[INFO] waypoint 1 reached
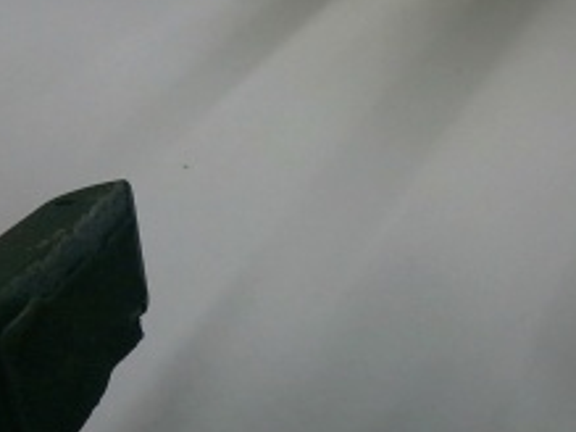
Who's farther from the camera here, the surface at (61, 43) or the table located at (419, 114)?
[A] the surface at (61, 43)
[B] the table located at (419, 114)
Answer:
[A]
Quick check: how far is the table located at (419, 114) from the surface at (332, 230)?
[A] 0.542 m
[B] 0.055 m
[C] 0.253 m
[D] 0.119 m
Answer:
[B]
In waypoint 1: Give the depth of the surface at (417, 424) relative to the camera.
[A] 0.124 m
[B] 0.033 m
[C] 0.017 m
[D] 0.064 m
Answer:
[A]
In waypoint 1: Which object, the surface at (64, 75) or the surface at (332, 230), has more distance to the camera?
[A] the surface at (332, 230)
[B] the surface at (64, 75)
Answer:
[B]
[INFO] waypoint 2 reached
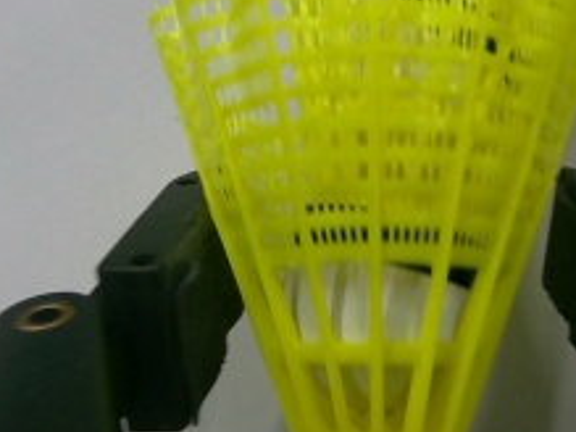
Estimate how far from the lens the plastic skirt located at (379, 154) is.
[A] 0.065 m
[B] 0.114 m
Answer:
[A]
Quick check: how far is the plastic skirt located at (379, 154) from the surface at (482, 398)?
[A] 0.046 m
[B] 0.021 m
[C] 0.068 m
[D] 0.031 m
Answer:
[C]
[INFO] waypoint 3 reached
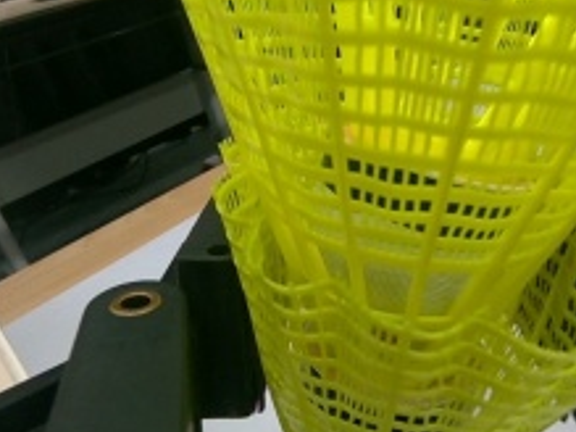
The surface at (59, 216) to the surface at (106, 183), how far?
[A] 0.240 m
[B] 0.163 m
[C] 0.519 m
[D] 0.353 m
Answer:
[A]
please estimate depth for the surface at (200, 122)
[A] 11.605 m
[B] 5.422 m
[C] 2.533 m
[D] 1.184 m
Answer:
[C]
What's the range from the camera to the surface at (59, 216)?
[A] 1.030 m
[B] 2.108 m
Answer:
[B]
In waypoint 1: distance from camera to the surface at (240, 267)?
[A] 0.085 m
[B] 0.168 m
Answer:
[B]
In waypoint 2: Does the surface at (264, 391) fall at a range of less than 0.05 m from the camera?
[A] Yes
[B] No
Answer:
[B]
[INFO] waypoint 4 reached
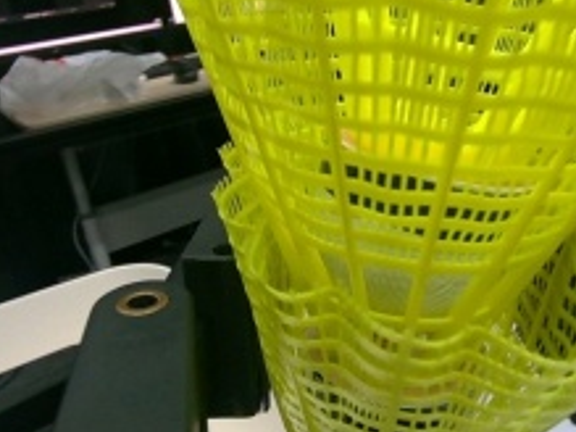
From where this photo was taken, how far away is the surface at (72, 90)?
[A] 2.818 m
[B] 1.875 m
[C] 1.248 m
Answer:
[C]
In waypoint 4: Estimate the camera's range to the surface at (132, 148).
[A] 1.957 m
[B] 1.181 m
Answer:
[A]
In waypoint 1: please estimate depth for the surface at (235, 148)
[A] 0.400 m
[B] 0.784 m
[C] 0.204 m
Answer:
[C]
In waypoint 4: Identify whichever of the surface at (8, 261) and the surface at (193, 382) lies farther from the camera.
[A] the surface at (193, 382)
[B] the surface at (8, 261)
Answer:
[B]
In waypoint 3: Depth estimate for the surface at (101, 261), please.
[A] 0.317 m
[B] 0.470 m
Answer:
[B]
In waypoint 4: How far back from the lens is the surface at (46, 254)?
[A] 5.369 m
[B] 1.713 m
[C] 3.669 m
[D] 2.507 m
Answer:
[B]
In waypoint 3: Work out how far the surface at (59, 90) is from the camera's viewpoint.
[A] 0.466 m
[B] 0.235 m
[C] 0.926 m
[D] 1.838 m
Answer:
[D]
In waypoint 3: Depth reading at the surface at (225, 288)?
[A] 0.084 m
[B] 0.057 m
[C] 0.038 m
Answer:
[A]
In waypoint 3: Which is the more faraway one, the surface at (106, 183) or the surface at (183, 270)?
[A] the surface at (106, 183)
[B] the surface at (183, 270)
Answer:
[A]
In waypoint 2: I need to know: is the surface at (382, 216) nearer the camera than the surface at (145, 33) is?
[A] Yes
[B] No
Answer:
[A]
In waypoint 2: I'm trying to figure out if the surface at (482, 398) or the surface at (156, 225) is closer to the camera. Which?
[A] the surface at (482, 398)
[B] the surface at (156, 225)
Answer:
[B]
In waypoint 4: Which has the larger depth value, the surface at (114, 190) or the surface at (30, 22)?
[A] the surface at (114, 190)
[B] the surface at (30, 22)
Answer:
[A]
